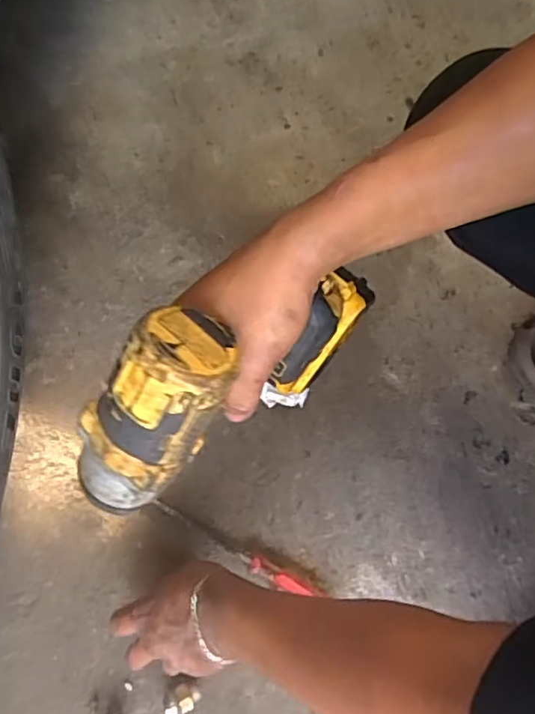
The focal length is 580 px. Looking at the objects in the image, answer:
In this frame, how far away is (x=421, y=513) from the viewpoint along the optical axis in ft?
2.161

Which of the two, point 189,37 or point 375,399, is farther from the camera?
point 189,37

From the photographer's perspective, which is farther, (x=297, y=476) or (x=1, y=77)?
(x=1, y=77)

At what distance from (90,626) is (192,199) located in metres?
0.532

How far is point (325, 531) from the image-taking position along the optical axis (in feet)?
2.127

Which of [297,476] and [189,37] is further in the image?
[189,37]

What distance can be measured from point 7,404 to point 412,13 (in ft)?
3.054

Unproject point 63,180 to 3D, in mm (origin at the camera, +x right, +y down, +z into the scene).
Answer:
(-300, -262, 799)

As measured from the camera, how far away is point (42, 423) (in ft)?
2.212

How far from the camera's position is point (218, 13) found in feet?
3.078

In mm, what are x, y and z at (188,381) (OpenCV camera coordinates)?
(-38, 9, 273)

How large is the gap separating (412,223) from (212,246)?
0.474m

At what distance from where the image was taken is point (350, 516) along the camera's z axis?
655 mm

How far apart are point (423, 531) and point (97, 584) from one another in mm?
344

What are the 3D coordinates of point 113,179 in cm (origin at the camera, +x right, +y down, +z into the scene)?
(-22.6, -26.2, 79.7)

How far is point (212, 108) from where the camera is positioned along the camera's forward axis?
85.9 centimetres

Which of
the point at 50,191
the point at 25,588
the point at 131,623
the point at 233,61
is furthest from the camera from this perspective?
the point at 233,61

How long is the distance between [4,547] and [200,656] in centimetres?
25.6

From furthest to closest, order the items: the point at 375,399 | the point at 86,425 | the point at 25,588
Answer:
the point at 375,399 > the point at 25,588 > the point at 86,425

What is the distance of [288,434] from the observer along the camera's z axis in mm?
680

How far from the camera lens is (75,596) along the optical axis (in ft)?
2.040

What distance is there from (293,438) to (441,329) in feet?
0.768

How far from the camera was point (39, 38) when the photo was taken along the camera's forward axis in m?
0.879
